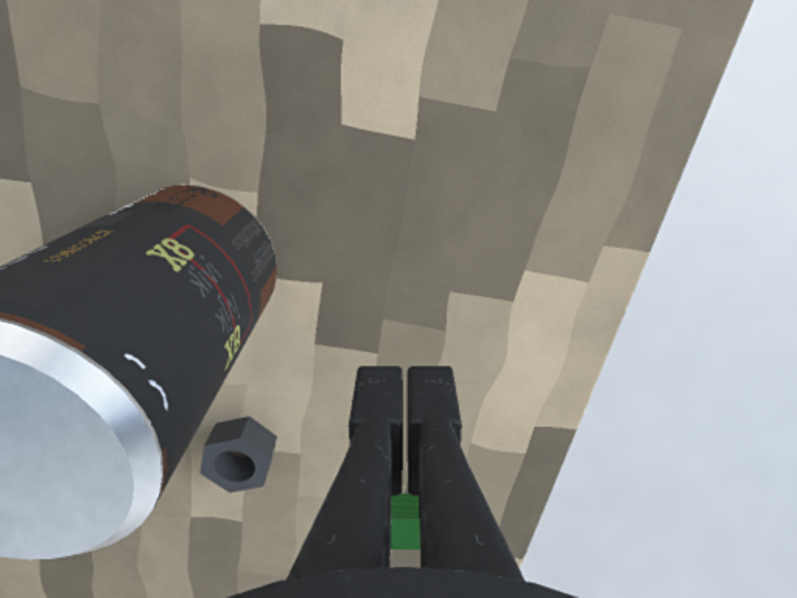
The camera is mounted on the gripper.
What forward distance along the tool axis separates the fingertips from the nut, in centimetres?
9.4 centimetres
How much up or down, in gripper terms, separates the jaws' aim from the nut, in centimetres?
Down 11.2 centimetres
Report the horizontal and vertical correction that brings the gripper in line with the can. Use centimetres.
Left 5.9 centimetres and up 1.8 centimetres
